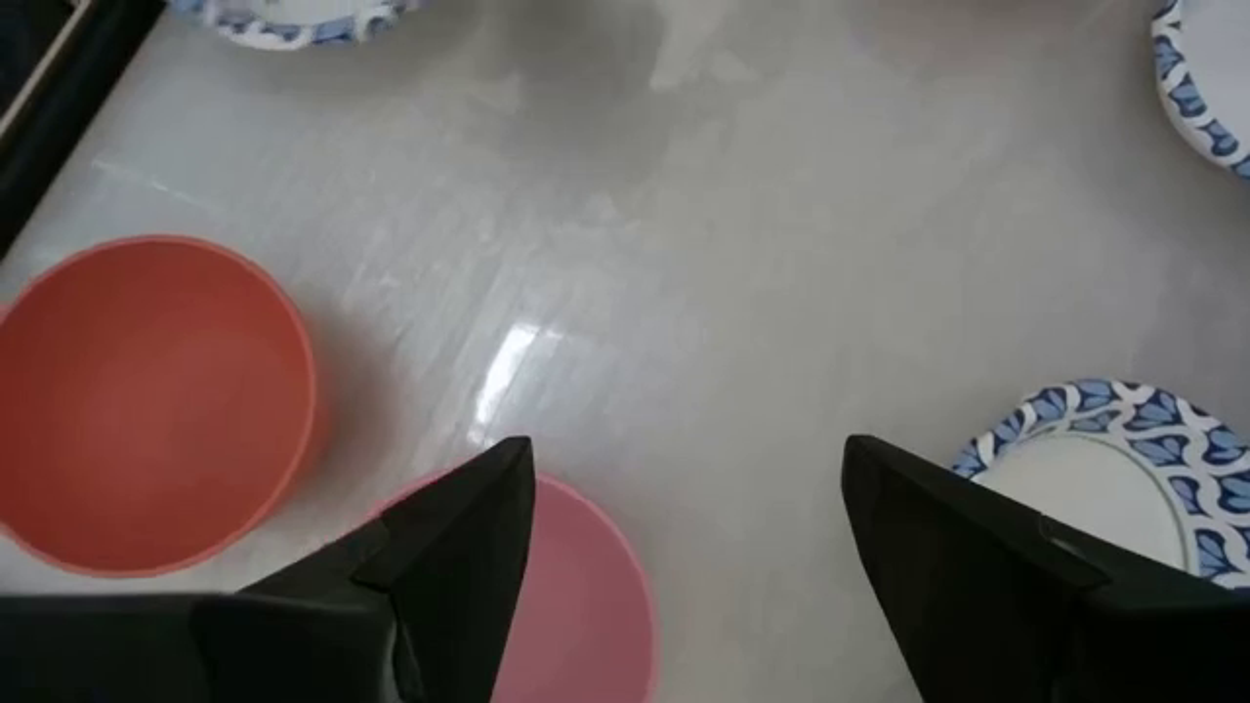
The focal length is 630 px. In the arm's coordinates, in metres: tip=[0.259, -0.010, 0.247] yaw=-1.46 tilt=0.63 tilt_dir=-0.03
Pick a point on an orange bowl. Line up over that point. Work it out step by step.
Orange bowl: at (163, 409)
Where the gripper would land: (605, 516)
Offset right in the image: about -0.237 m
Offset up in the image: about 0.053 m
Image right, in the arm's axes = (cos(yaw), sin(yaw)) = (cos(-1.46), sin(-1.46)) = (0.111, -0.994)
Image up, in the arm's axes = (-sin(yaw), cos(yaw)) = (0.994, 0.111)
Move = offset right * image right + offset up * image up = -0.237 * (0.111, -0.994) + 0.053 * (0.994, 0.111) = (0.026, 0.241) m
New position = tip + move = (0.259, -0.010) + (0.026, 0.241) = (0.285, 0.231) m
Length of the move = sqrt(0.026^2 + 0.241^2) = 0.242 m
Lined up before the move (within 0.02 m)? 0.242 >= 0.02, so no
